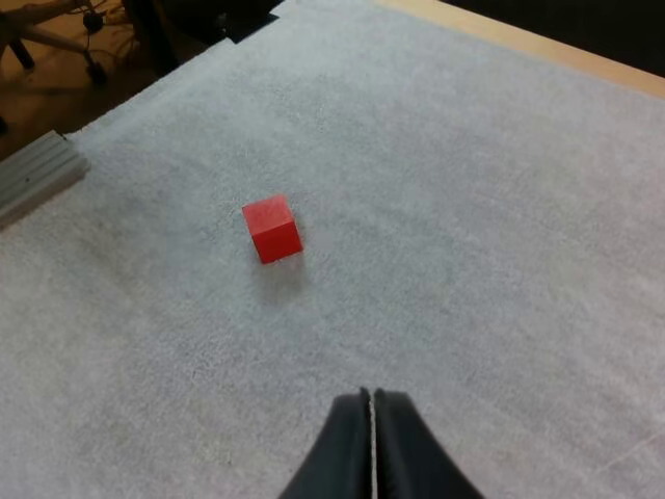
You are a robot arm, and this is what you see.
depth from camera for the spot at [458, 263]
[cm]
Around 53.2 cm.
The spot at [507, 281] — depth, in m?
Estimated at 0.512 m.
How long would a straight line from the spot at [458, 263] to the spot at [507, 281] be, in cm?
Straight line: 4.3 cm.
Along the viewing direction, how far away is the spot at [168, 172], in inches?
Maybe 26.4 in.
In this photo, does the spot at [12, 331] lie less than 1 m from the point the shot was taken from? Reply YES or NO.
YES
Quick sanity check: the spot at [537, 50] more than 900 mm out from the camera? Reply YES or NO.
NO
